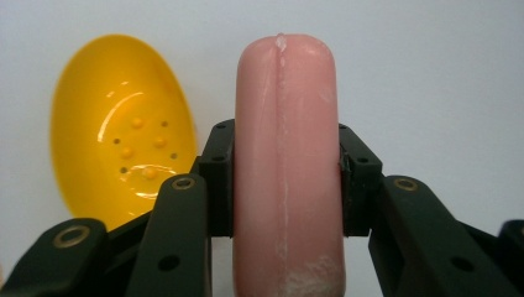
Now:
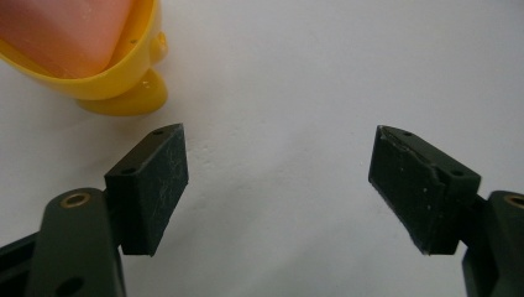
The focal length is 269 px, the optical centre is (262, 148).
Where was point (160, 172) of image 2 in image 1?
on the gripper
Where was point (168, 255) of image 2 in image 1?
out of view
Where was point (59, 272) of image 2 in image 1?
on the gripper
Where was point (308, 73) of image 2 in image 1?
hidden
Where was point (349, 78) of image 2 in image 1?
hidden
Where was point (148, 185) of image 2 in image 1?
on the gripper
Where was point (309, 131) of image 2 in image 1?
hidden
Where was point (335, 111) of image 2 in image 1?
hidden
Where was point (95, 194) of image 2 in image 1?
on the gripper
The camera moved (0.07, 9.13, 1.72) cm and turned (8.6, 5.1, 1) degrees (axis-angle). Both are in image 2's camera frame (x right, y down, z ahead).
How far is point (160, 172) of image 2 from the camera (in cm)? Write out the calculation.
Match in image 1: it moves with the camera, so can't triangulate
Depth: about 8.4 cm
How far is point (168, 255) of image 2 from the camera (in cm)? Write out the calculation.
Match in image 1: out of view, so can't triangulate
Depth: about 12.0 cm
